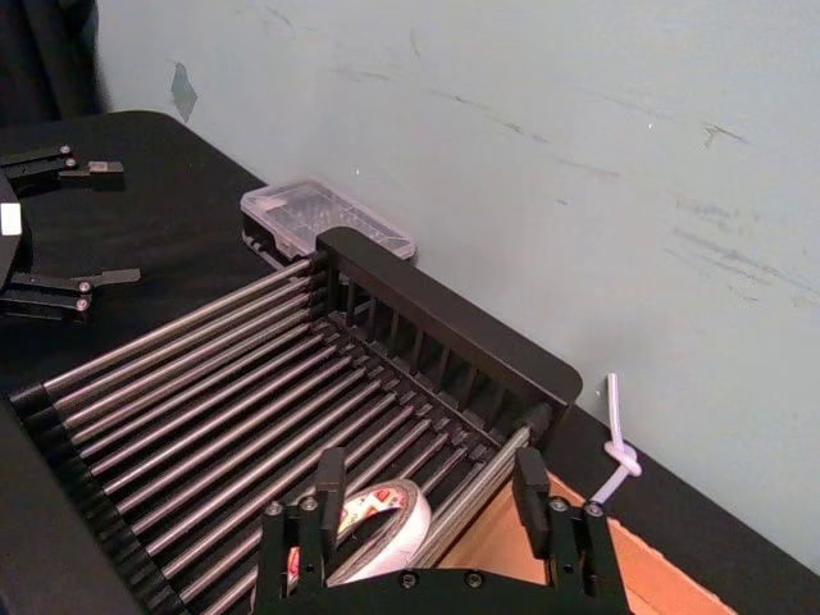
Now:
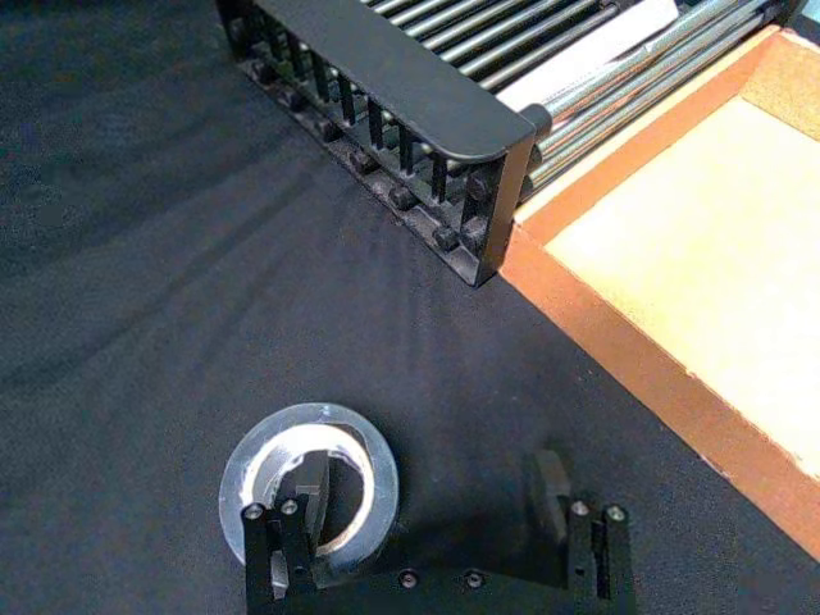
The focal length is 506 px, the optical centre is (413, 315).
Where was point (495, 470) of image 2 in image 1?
out of view
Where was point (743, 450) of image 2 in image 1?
out of view
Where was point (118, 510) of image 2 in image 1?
out of view
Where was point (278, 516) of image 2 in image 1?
on the gripper
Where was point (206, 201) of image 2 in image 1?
out of view
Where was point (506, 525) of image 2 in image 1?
out of view
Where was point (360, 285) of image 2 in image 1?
out of view
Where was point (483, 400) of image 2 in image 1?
out of view
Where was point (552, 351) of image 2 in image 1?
out of view
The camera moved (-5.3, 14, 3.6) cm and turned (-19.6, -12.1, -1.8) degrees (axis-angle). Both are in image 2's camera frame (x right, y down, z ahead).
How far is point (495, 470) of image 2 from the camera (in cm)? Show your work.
Same point in image 1: out of view, so can't triangulate
Estimated depth ~ 19.3 cm
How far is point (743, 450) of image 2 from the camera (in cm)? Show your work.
Same point in image 1: out of view, so can't triangulate
Estimated depth ~ 17.2 cm
